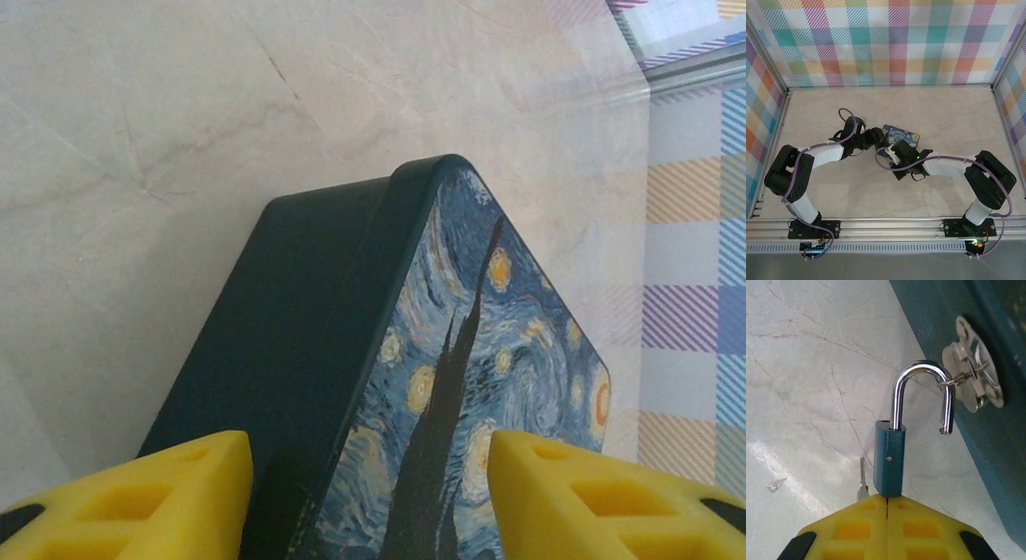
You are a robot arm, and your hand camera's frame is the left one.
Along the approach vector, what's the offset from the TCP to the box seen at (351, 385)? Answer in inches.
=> Around 0.2in to go.
